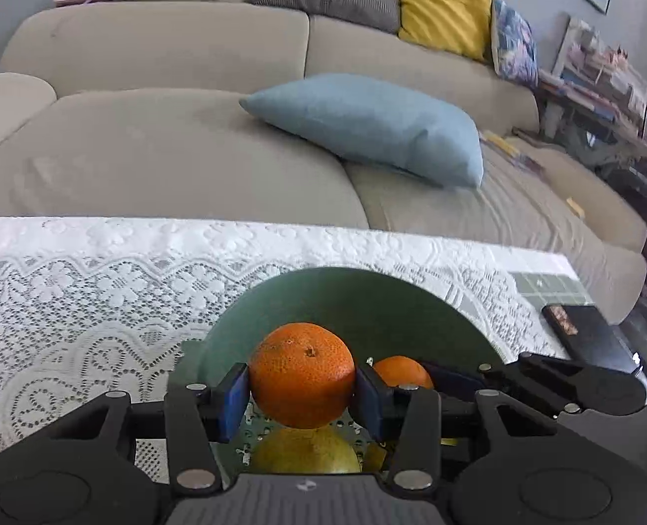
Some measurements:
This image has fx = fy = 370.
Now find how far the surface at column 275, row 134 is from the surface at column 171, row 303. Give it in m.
~0.439 m
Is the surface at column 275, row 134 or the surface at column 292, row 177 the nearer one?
the surface at column 292, row 177
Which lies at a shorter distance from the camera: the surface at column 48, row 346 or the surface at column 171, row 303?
the surface at column 48, row 346
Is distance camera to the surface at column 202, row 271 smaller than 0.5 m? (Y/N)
Y
